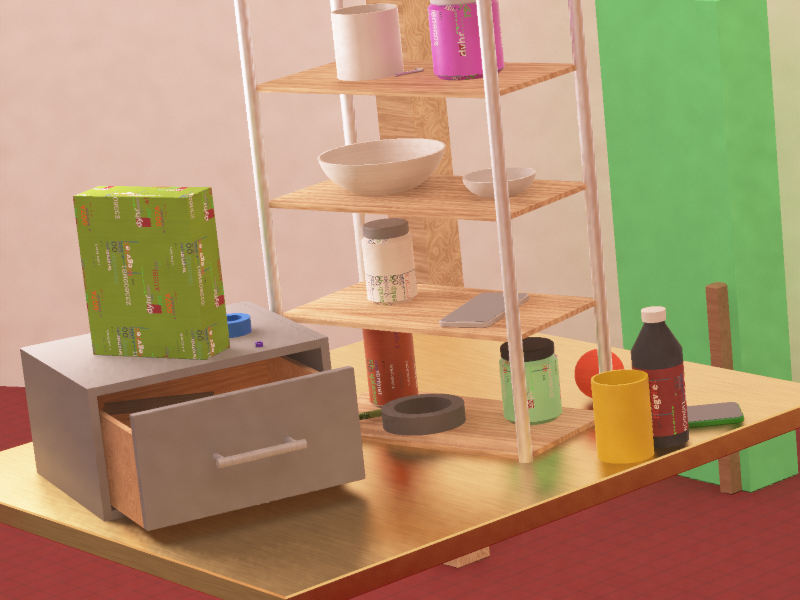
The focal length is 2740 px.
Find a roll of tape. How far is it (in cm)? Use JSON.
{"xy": [423, 414], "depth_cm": 351.6}
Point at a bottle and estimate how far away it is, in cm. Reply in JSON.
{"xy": [662, 378], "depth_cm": 335.9}
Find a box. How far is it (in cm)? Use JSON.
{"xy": [152, 271], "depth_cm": 335.6}
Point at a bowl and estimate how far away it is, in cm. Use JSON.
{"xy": [382, 165], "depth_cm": 344.6}
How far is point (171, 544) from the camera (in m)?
3.21
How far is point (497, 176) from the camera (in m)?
3.29
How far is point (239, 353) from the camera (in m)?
3.37
